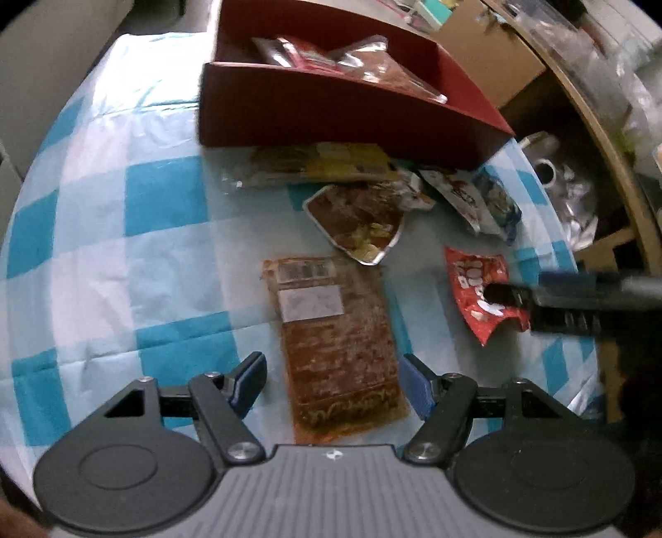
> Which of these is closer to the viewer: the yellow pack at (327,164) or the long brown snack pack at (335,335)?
long brown snack pack
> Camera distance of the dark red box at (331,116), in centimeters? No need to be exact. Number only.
19
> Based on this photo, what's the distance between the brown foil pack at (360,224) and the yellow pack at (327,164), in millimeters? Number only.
49
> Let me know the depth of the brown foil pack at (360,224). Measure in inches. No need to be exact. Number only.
8
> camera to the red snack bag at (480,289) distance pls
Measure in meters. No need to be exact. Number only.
0.22
